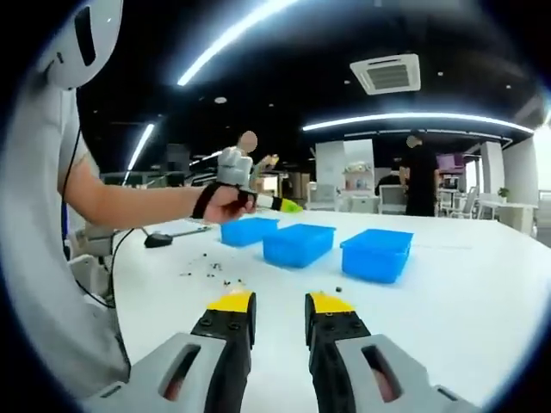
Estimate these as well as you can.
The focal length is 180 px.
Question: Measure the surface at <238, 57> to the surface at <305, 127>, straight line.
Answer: approx. 2.60 metres

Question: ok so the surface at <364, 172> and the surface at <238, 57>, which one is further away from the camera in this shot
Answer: the surface at <364, 172>

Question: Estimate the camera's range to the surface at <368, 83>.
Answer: approx. 1.92 metres

